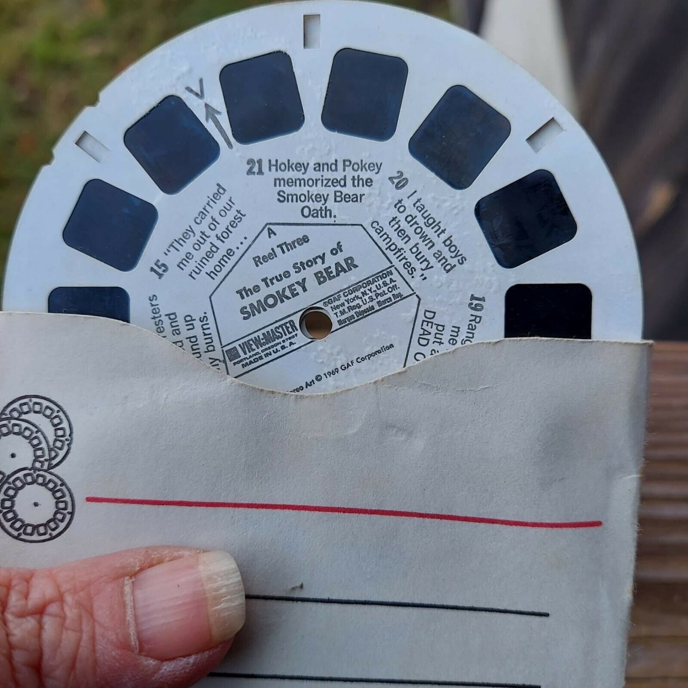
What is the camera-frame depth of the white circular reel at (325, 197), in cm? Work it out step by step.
Edges: (11, 237), (634, 237)
Real span across the view ≈ 8.9 cm
Span in the image = 634 - 11 = 623 px
Focal length ≈ 1000 px
Distance from the camera = focal length × real span / span in the image = 1000 × 8.9 / 623 = 14.3 cm
